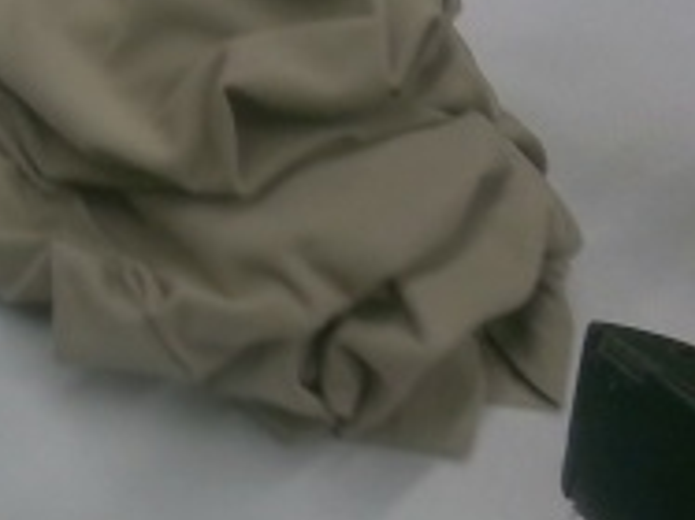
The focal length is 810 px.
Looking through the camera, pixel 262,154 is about 18.5 cm away.
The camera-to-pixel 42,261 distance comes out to 19.2 cm.
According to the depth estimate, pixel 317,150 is 18.6 cm from the camera.
